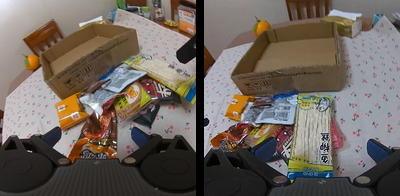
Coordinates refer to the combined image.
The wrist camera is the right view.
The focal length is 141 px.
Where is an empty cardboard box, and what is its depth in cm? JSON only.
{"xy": [297, 60], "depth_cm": 38.2}
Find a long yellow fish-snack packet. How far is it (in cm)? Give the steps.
Pixel: (313, 134)
Edge pixels: (292, 136), (330, 136)
Span in pixels = 330 - 292 = 38 px
Physical span ≈ 6.3 cm
Distance from the camera = focal length * physical span / span in pixels = 141 * 6.3 / 38 = 23.4 cm
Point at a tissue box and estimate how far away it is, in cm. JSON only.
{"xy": [344, 24], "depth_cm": 42.2}
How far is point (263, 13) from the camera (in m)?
1.06
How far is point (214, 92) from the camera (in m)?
0.37
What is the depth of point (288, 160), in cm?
21.0
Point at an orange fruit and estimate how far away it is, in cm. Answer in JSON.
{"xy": [261, 27], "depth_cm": 48.7}
